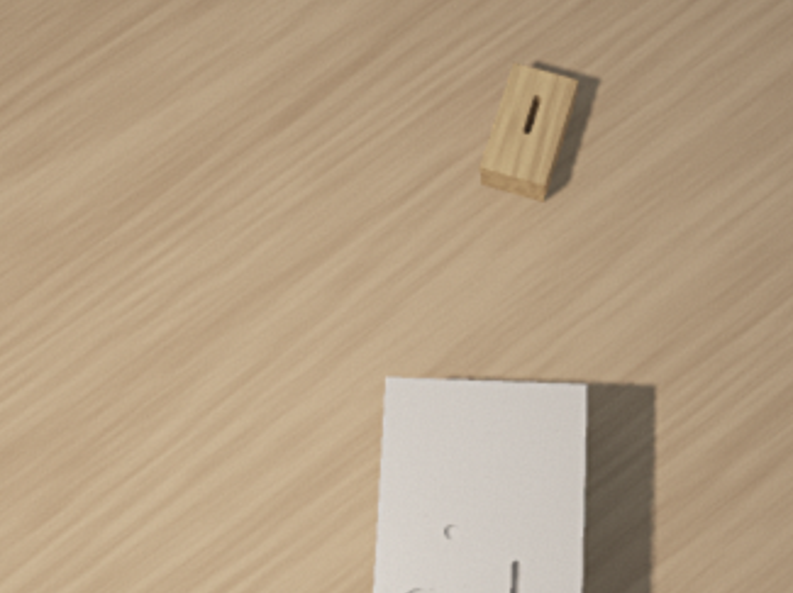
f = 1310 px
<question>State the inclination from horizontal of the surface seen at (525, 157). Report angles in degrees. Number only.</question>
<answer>0</answer>
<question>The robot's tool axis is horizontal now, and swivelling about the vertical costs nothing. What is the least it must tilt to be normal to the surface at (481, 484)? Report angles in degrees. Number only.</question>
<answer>90</answer>
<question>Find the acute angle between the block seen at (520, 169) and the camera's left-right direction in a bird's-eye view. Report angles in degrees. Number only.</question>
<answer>72</answer>
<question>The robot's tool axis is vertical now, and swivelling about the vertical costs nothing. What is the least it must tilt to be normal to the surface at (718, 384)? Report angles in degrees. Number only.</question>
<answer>0</answer>
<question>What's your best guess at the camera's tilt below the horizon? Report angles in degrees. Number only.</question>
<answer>74</answer>
